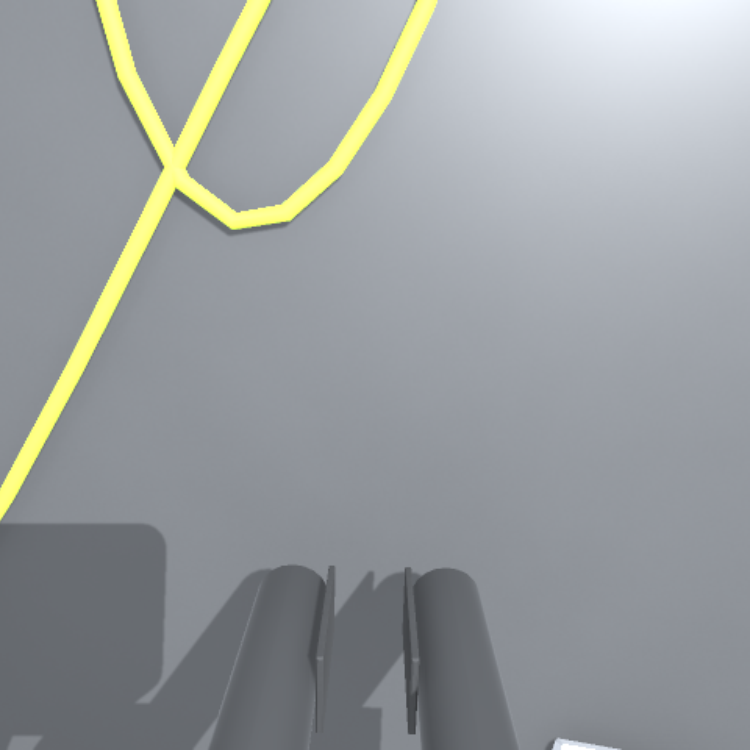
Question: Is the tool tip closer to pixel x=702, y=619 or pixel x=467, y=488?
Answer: pixel x=467, y=488

